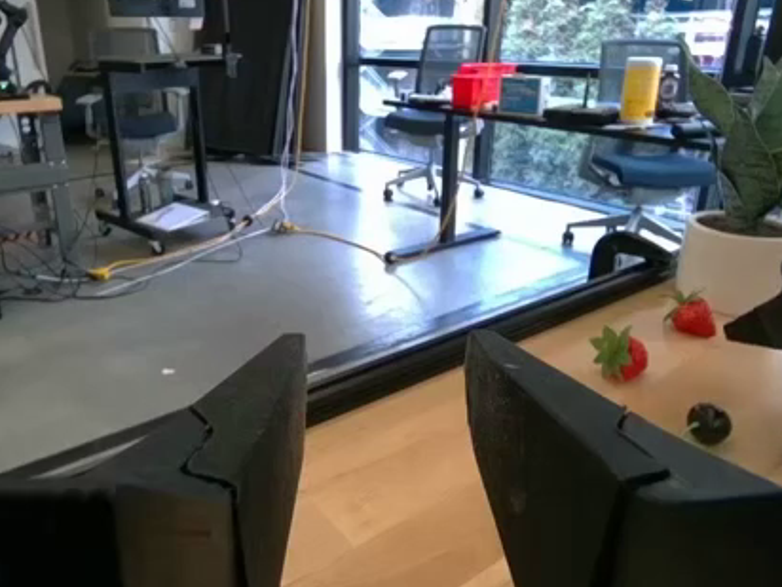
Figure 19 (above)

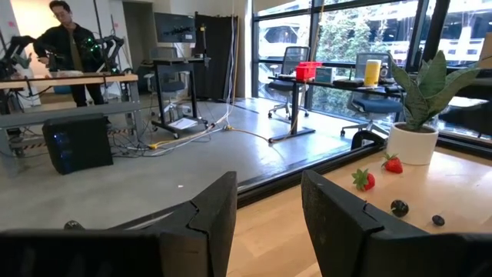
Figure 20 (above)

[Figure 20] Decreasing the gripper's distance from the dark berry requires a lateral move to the right.
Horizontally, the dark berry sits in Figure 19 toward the right.
